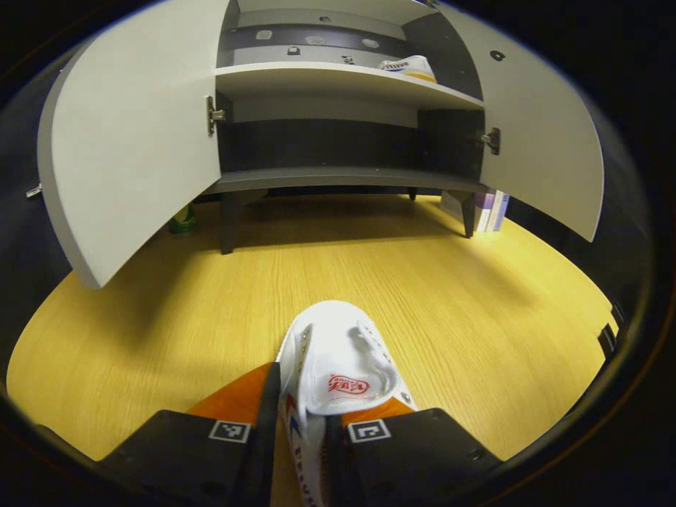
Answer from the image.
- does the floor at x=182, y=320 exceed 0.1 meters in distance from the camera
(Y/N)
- Y
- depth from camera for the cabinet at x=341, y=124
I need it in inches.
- about 19.4 inches
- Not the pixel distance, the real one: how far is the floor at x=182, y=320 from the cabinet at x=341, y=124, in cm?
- about 56.8 centimeters
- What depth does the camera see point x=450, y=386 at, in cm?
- about 16.4 centimeters
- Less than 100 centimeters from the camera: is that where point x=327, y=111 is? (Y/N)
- Y
